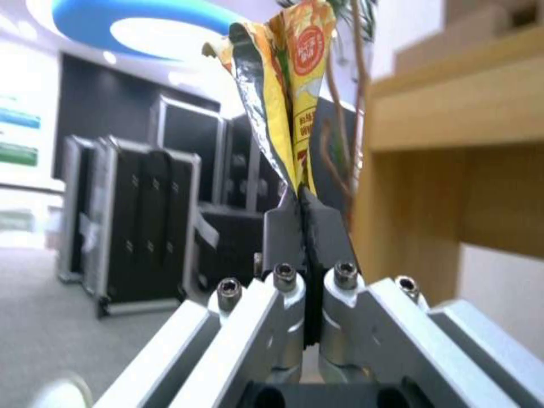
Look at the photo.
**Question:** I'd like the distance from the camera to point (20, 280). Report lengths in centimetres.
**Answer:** 169.8

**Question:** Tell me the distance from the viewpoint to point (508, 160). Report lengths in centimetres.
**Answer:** 60.9

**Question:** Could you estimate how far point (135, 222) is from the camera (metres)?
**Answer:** 1.526

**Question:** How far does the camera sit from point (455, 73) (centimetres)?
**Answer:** 38.1

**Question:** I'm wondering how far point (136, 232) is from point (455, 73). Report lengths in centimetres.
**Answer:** 156.5

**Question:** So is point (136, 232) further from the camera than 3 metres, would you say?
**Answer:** Nope

